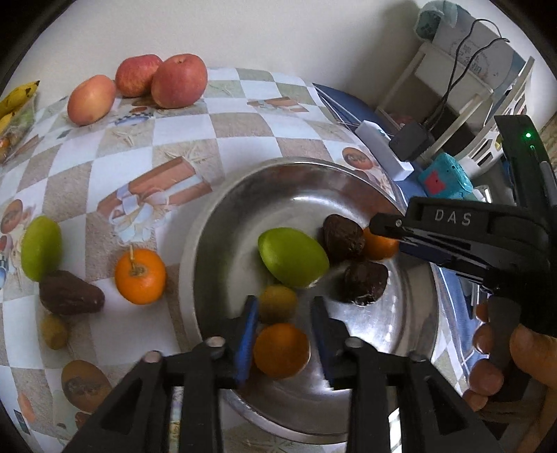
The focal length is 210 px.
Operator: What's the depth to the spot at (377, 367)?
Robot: Roughly 0.062 metres from the viewpoint.
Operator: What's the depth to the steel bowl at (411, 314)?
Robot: Roughly 0.184 metres from the viewpoint.
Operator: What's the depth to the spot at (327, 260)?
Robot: Roughly 0.145 metres from the viewpoint.
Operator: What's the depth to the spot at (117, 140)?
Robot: Roughly 0.156 metres from the viewpoint.
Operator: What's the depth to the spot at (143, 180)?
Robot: Roughly 0.151 metres from the viewpoint.
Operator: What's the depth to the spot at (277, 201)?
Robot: Roughly 0.186 metres from the viewpoint.
